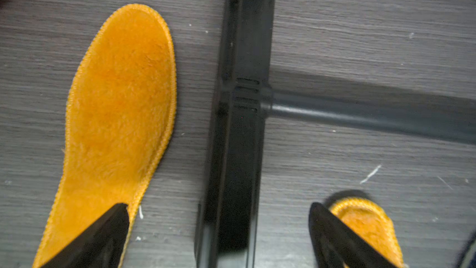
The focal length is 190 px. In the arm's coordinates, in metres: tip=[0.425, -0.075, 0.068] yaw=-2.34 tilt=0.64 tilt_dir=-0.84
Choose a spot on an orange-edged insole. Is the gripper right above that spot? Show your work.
Orange-edged insole: at (122, 99)
Spot straight below the gripper: (211, 202)
Gap right in the picture ≈ -0.068 m
Gap up in the picture ≈ 0.064 m
Picture right, in the arm's axes = (cos(yaw), sin(yaw)) = (cos(-2.34), sin(-2.34)) = (-0.696, -0.718)
Picture up, in the arm's axes = (-sin(yaw), cos(yaw)) = (0.718, -0.696)
Move = gap right * picture right + gap up * picture up = -0.068 * (-0.696, -0.718) + 0.064 * (0.718, -0.696) = (0.093, 0.004) m
Target = tip + move = (0.425, -0.075) + (0.093, 0.004) = (0.518, -0.071) m
Length of the move = sqrt(0.093^2 + 0.004^2) = 0.093 m
Lined up (within 0.02 m)? 0.093 >= 0.02, so no
